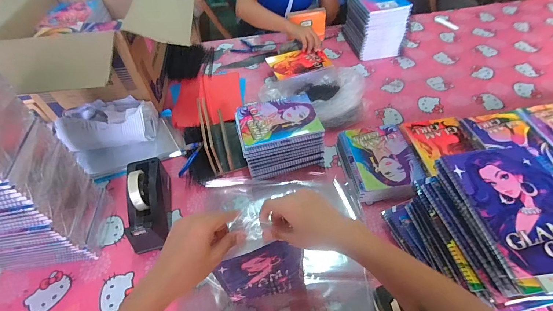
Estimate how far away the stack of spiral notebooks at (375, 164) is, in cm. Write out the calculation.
Edges: (344, 171), (416, 158)
True size ~ 18.8 cm
Size in pixels = sqrt((416 - 344)**2 + (171 - 158)**2) = 73 px
Focal length ~ 280 px
Depth = focal length * true size / size in pixels = 280 * 18.8 / 73 = 72.1 cm
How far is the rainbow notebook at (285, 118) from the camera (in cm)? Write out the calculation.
Edges: (237, 130), (316, 114)
True size ~ 20.5 cm
Size in pixels = sqrt((316 - 237)**2 + (130 - 114)**2) = 81 px
Depth = focal length * true size / size in pixels = 280 * 20.5 / 81 = 70.9 cm
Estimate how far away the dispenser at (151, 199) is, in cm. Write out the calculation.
Edges: (149, 158), (147, 251)
True size ~ 21.4 cm
Size in pixels = sqrt((149 - 147)**2 + (251 - 158)**2) = 93 px
Depth = focal length * true size / size in pixels = 280 * 21.4 / 93 = 64.4 cm
